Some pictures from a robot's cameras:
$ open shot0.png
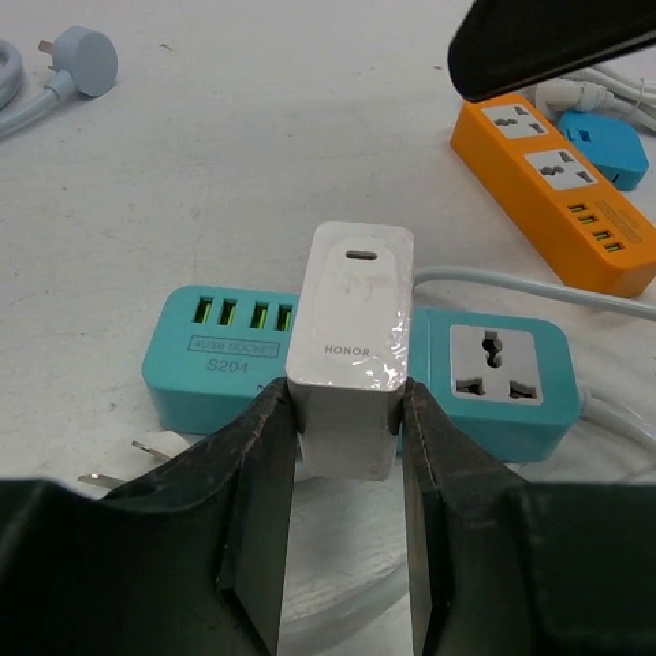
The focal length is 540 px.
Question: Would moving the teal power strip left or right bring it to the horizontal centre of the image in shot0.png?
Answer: left

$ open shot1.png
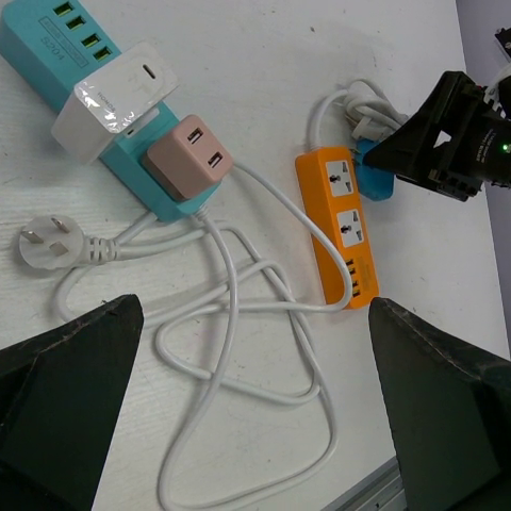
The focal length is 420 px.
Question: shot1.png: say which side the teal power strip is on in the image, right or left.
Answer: left

